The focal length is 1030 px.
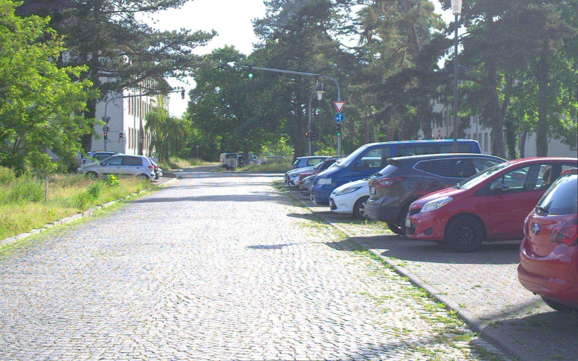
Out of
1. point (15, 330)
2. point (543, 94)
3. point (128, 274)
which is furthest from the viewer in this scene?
point (543, 94)

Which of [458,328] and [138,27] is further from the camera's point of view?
[138,27]

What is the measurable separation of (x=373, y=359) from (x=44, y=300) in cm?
424

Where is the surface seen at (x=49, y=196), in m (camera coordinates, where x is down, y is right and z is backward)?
(0.53, -6.26, -27.20)

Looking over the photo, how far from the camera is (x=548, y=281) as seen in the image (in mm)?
9124

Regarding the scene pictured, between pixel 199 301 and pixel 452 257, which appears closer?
pixel 199 301

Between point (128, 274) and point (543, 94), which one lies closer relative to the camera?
point (128, 274)

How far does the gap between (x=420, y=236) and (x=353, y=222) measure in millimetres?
7223

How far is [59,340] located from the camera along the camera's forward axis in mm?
8108

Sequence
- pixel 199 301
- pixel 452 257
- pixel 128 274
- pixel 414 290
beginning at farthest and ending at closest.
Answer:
pixel 452 257
pixel 128 274
pixel 414 290
pixel 199 301

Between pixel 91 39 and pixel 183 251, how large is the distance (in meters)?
53.8

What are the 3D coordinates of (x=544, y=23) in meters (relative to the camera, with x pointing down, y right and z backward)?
(-7.63, 12.91, -51.74)

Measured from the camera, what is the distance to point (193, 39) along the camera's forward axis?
7139cm

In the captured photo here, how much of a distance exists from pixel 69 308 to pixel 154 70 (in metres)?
59.5

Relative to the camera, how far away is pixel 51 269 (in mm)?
13410

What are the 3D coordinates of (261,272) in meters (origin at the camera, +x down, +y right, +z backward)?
(1.20, -0.33, -12.96)

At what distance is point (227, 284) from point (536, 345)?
424 cm

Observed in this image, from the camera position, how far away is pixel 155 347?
25.6ft

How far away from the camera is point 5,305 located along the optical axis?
33.8 feet

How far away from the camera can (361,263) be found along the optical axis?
14909 mm

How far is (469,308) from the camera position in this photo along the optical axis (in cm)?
1046

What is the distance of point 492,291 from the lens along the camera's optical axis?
38.8 ft

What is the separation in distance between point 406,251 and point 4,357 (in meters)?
10.1
